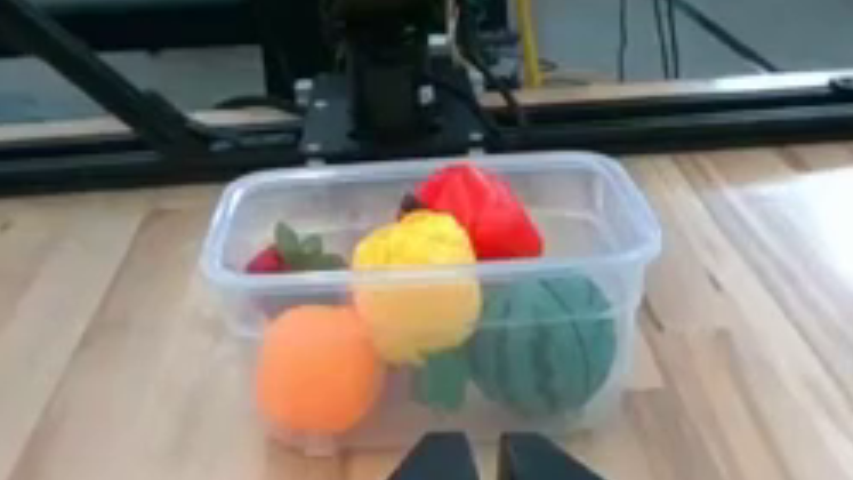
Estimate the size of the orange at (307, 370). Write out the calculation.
Actual size ≈ 4.7 cm
Edge pixels: (258, 370), (381, 370)
Size in the image = 381 − 258 = 123 px
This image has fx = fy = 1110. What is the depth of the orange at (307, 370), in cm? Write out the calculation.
Distance = focal length × actual size ÷ size in the image = 1110 × 4.7 ÷ 123 = 42.4 cm
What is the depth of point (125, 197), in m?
0.744
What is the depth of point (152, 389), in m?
0.507
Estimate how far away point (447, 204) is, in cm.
46.1
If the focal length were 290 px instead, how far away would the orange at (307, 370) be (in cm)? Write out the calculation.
Distance = focal length × actual size ÷ size in the image = 290 × 4.7 ÷ 123 = 11.1 cm
